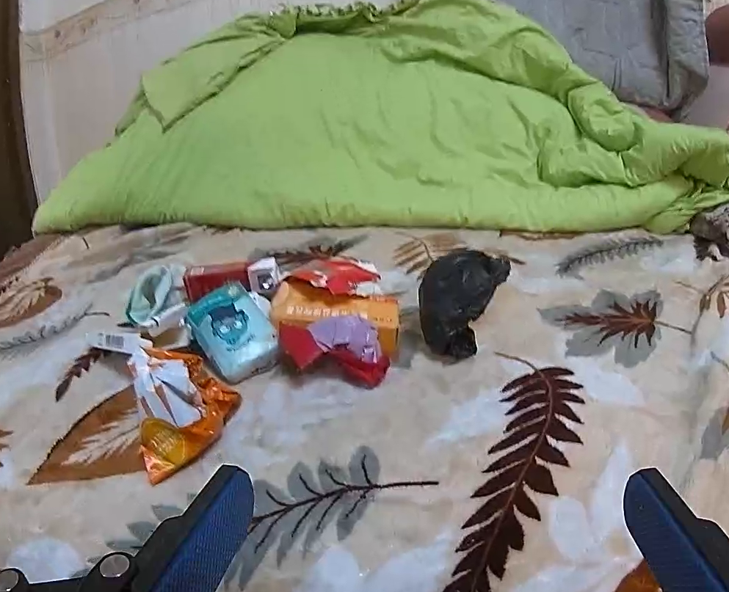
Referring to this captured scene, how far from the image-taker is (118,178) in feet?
2.225

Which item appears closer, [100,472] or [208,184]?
[100,472]

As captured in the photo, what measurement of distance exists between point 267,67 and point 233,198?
0.278 m

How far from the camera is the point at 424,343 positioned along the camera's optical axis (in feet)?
1.163

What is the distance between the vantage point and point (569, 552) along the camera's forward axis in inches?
6.94

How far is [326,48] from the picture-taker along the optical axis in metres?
0.773

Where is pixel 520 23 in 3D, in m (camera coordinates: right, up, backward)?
(0.264, 0.520, -0.694)

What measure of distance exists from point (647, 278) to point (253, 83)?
689 millimetres

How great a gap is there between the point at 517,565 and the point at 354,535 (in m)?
0.082

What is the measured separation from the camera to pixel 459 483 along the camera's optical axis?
22.5cm

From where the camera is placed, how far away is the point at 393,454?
24.9cm

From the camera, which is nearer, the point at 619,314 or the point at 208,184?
the point at 619,314

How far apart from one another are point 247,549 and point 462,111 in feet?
2.293

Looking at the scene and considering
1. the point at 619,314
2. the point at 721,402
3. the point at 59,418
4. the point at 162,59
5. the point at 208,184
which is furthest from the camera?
the point at 162,59

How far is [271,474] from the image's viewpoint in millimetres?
240

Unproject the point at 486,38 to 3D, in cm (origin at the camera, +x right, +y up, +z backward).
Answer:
(20.1, 48.0, -71.1)

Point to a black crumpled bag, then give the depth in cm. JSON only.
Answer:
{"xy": [459, 304], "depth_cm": 31.3}

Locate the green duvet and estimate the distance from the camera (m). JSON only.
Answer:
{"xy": [374, 128], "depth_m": 0.691}

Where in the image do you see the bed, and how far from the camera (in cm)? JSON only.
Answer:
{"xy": [595, 494], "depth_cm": 20.2}

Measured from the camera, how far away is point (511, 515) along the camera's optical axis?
201 mm
